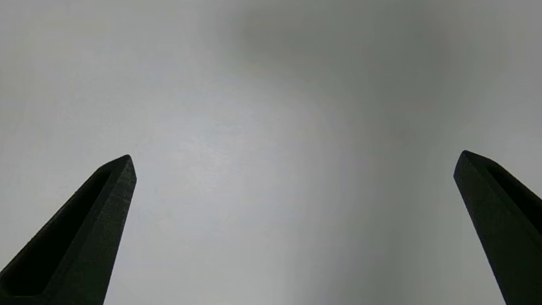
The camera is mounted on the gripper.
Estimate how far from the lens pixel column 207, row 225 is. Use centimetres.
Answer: 29
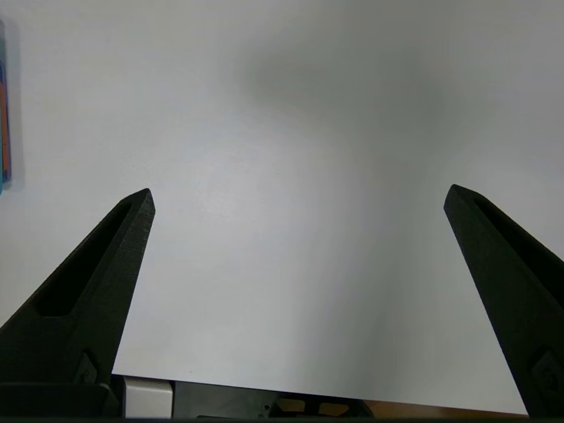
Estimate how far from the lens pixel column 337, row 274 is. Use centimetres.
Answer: 30
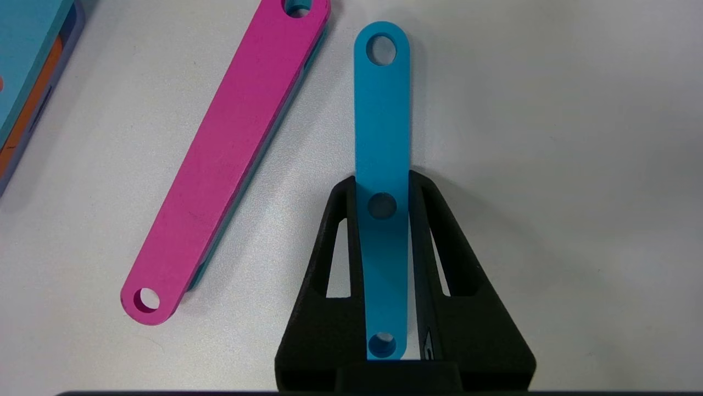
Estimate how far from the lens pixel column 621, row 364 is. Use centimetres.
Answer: 13
